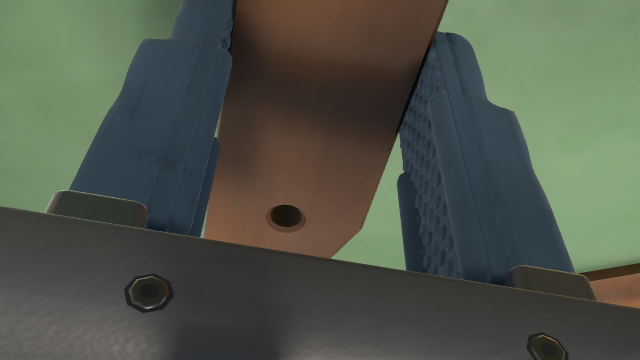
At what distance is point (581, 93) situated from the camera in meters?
0.385

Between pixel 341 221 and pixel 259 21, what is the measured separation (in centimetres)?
6.6

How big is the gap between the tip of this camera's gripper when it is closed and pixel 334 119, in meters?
0.015

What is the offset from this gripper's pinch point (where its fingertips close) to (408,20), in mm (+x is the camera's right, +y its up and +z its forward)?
(19, 6, -15)

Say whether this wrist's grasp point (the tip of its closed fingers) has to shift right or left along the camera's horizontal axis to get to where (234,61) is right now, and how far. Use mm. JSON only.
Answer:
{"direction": "left", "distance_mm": 21}

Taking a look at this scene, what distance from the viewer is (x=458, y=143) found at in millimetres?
112

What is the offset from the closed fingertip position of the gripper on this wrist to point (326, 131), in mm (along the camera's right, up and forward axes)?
(1, -17, 6)

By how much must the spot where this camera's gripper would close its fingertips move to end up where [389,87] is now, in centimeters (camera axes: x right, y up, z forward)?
(1.6, -0.7, -0.3)

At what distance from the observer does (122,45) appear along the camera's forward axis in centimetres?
36.0

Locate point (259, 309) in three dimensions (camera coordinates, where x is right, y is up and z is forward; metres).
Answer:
(-0.006, -0.013, 0.063)

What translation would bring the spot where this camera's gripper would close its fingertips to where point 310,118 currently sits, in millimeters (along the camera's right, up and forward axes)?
(-3, -14, 3)

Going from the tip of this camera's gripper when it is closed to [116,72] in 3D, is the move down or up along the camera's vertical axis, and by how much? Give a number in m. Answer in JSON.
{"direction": "up", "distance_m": 0.036}

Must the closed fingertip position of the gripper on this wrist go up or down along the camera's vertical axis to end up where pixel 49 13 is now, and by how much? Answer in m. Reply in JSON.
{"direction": "up", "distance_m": 0.065}

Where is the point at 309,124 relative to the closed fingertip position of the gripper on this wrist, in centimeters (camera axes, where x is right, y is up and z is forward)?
(-0.4, -1.6, 0.4)

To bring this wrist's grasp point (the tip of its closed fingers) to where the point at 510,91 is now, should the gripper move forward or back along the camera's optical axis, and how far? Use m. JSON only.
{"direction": "forward", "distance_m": 0.233}

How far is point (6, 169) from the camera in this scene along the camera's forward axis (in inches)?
16.46

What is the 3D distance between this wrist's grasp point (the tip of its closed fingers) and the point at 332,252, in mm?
64

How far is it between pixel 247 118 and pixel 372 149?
34 mm

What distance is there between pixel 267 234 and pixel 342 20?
0.239 ft

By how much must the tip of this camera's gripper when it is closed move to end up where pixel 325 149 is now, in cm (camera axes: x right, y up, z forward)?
(0.1, -2.2, 1.0)
